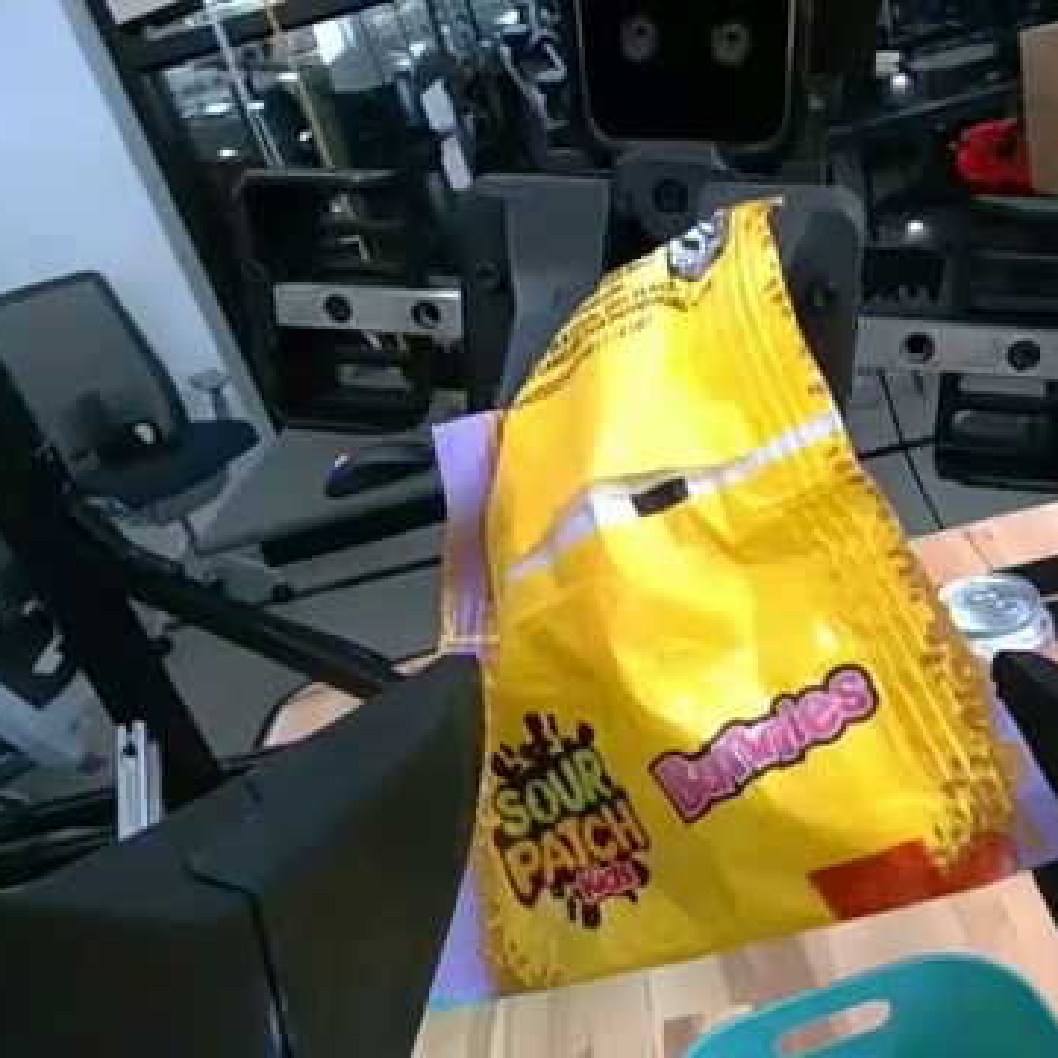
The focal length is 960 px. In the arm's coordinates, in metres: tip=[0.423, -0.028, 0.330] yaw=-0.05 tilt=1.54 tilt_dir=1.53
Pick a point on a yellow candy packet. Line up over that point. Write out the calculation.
Yellow candy packet: at (762, 768)
Spot straight below the gripper: (750, 691)
Offset right in the image ≈ 0.001 m
Offset up in the image ≈ -0.016 m
Image right, in the arm's axes = (cos(yaw), sin(yaw)) = (cos(-0.05), sin(-0.05)) = (0.999, -0.050)
Image up, in the arm's axes = (-sin(yaw), cos(yaw)) = (0.050, 0.999)
Move = offset right · image right + offset up · image up = 0.001 · (0.999, -0.050) + (-0.016) · (0.050, 0.999) = (0.000, -0.016) m
Target = tip + move = (0.423, -0.028) + (0.000, -0.016) = (0.423, -0.044) m
Length of the move = √(0.000² + (-0.016)²) = 0.016 m
Lined up before the move (within 0.02 m)? 0.016 < 0.02, so yes
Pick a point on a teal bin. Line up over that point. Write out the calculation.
Teal bin: at (971, 1012)
Spot straight below the gripper: (750, 691)
Offset right in the image ≈ 0.049 m
Offset up in the image ≈ 0.173 m (as if seen from straight overhead; perspective puts the point's pixel below the landing spot)
Image right, in the arm's axes = (cos(yaw), sin(yaw)) = (cos(-0.05), sin(-0.05)) = (0.999, -0.050)
Image up, in the arm's axes = (-sin(yaw), cos(yaw)) = (0.050, 0.999)
Move = offset right · image right + offset up · image up = 0.049 · (0.999, -0.050) + 0.173 · (0.050, 0.999) = (0.058, 0.170) m
Target = tip + move = (0.423, -0.028) + (0.058, 0.170) = (0.481, 0.142) m
Length of the move = √(0.058² + 0.170²) = 0.180 m
Lined up before the move (within 0.02 m)? 0.180 ≥ 0.02, so no
